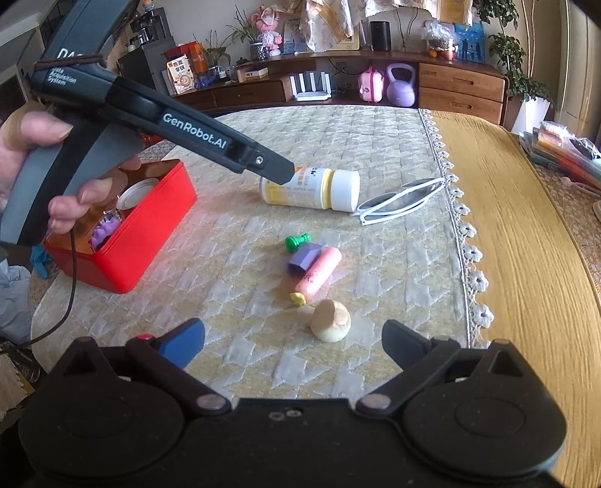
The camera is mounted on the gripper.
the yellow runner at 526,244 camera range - 22.7 centimeters
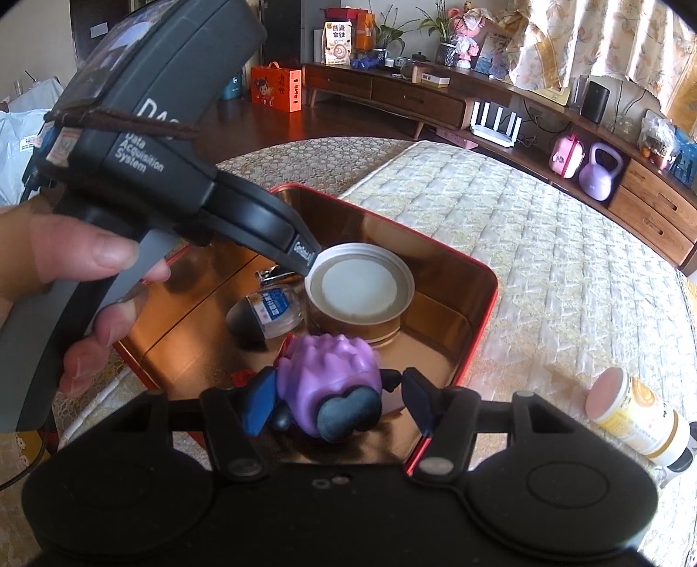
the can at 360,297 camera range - 21.9 centimeters
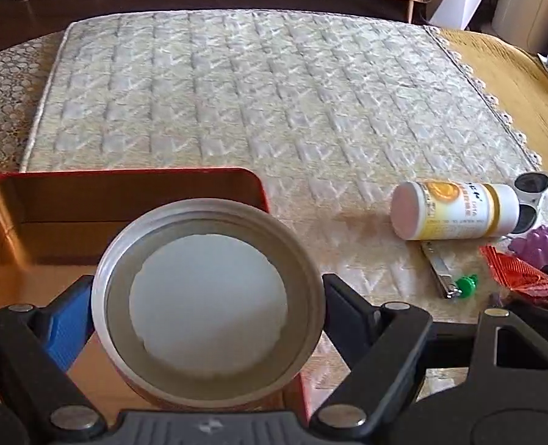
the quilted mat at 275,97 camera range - 44.9 centimeters
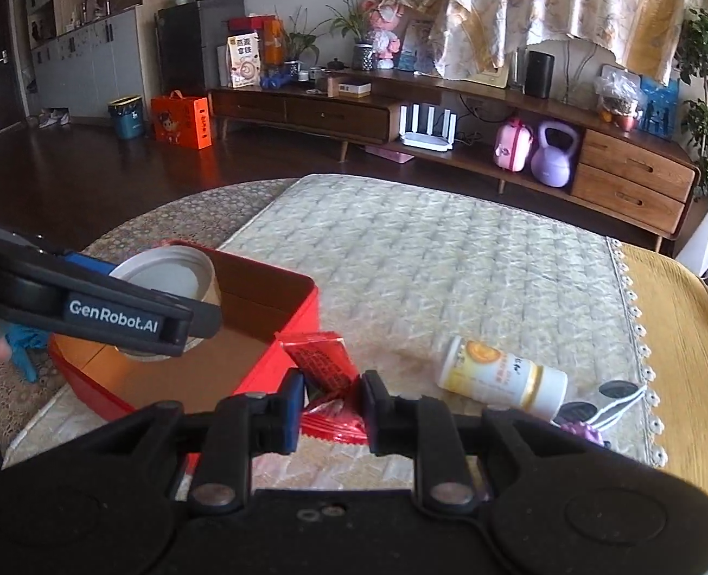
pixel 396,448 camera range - 9.4 centimeters
